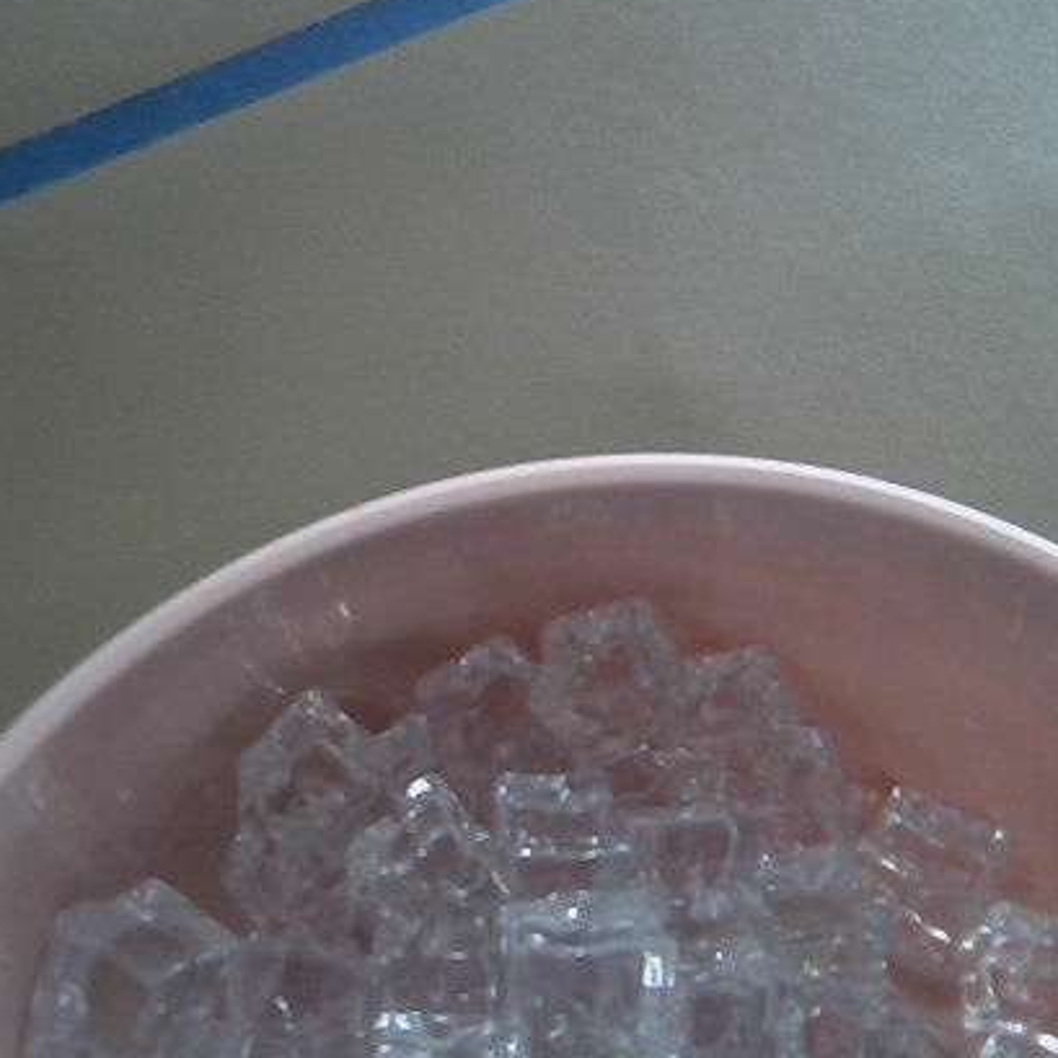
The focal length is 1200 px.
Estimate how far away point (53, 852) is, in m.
0.16
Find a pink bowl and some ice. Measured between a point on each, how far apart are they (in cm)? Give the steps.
Pink bowl: at (979, 668), depth ≈ 16.2 cm
Ice: at (932, 854), depth ≈ 19.2 cm
Difference across the image ≈ 3.5 cm
Depth difference = 19.2 - 16.2 = 3.0 cm
Distance = sqrt(difference across the image^2 + depth difference^2) = sqrt(3.5^2 + 3.0^2) = 4.6 cm
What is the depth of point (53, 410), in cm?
23.2
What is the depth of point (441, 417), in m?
0.23
